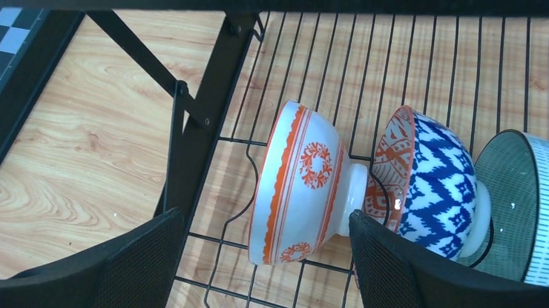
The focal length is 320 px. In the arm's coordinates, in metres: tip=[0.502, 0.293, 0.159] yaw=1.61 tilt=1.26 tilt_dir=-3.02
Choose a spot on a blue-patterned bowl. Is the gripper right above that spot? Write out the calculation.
Blue-patterned bowl: at (446, 218)
Spot straight below the gripper: (278, 227)
Offset right in the picture ≈ 0.081 m
Offset up in the picture ≈ -0.001 m
Picture right, in the arm's axes = (cos(yaw), sin(yaw)) = (cos(1.61), sin(1.61)) = (-0.039, 0.999)
Picture up, in the arm's axes = (-sin(yaw), cos(yaw)) = (-0.999, -0.039)
Move = offset right · picture right + offset up · picture up = 0.081 · (-0.039, 0.999) + (-0.001) · (-0.999, -0.039) = (-0.002, 0.081) m
New position = tip + move = (0.502, 0.293) + (-0.002, 0.081) = (0.500, 0.374) m
Length of the move = √((-0.002)² + 0.081²) = 0.081 m
Lined up (within 0.02 m)? 0.081 ≥ 0.02, so no
